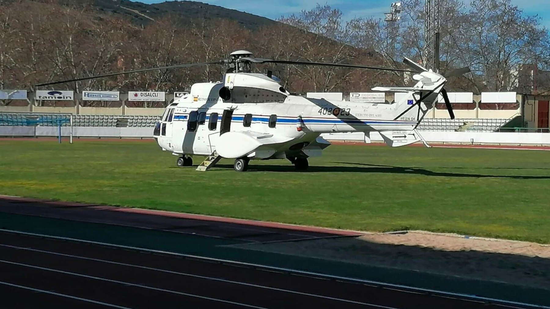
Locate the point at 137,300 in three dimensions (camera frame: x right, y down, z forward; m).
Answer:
(-1.59, 1.70, 9.16)

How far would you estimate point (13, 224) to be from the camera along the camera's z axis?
51.9ft

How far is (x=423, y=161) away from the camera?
40250 mm

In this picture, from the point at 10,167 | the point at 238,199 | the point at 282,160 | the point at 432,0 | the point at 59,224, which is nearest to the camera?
the point at 59,224

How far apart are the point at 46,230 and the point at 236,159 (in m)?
16.7

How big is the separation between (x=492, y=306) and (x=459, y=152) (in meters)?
43.1

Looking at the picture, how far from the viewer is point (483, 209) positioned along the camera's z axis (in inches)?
775

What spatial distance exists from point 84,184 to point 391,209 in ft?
35.0

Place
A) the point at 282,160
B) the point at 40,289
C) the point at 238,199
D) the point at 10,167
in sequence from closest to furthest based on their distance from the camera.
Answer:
the point at 40,289
the point at 238,199
the point at 10,167
the point at 282,160

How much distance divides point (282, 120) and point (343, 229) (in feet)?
46.2

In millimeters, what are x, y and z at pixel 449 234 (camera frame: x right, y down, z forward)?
(3403, 1554, 15414)

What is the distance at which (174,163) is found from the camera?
37.2m

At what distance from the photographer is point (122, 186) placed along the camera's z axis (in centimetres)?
2461

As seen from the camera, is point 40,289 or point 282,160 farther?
point 282,160

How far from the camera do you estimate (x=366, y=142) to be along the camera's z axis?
70.4 meters

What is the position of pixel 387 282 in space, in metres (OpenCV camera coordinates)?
(1.52, 1.72, 10.67)

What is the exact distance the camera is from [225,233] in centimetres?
1532

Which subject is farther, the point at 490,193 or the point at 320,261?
the point at 490,193

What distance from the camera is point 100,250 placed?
12.8 metres

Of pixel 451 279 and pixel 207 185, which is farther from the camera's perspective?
pixel 207 185

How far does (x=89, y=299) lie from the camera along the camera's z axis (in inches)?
360

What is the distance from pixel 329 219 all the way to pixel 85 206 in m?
6.17

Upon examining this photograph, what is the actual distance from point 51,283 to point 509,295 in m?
5.77
